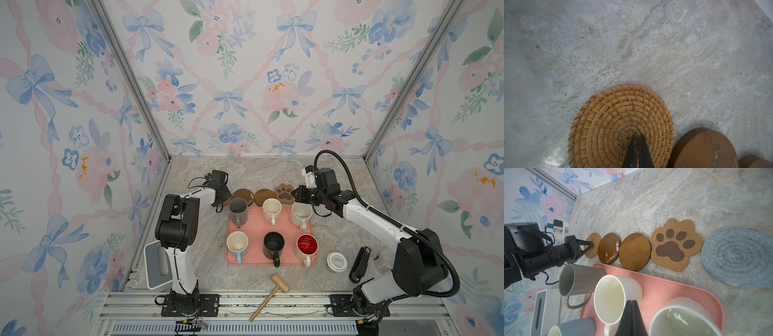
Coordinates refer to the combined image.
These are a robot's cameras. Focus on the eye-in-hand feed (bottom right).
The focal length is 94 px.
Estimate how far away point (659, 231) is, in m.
0.258
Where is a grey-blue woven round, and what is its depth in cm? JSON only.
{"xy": [740, 256], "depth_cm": 16.8}
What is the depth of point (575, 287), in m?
0.240
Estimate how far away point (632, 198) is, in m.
0.349
